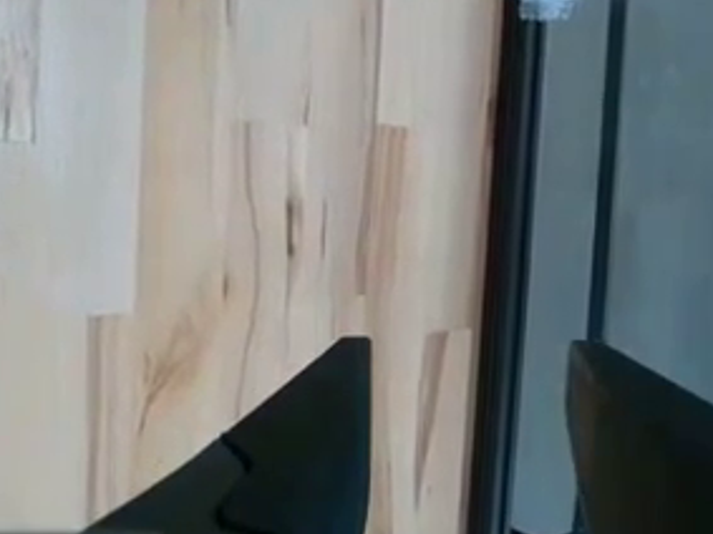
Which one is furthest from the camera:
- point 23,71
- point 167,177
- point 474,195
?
point 474,195

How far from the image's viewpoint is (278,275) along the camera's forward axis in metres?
0.407

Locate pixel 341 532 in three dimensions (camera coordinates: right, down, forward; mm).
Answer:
(-1, 26, 83)

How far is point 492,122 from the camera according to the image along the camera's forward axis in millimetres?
494

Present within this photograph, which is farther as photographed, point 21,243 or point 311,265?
point 311,265

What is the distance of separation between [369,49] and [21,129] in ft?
0.599

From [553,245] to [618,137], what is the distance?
384 mm

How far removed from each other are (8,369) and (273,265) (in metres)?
0.129

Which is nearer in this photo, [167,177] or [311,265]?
[167,177]

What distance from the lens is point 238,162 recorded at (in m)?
0.384

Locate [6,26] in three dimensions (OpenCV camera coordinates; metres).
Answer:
(-0.133, -0.092, 0.312)

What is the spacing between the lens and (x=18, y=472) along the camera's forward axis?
13.31 inches

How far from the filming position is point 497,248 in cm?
50.2

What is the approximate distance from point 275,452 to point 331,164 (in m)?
0.352

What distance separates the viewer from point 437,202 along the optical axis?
0.473 m

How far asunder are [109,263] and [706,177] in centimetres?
246.9

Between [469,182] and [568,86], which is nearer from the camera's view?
[469,182]

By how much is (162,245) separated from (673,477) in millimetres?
315

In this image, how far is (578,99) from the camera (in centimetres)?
201.6

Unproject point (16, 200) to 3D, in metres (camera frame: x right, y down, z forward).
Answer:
(-0.132, -0.026, 0.323)

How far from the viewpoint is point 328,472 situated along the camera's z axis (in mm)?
73

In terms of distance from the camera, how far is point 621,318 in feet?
7.415

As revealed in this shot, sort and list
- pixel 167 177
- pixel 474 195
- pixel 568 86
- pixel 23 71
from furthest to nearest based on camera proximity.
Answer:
pixel 568 86 → pixel 474 195 → pixel 167 177 → pixel 23 71
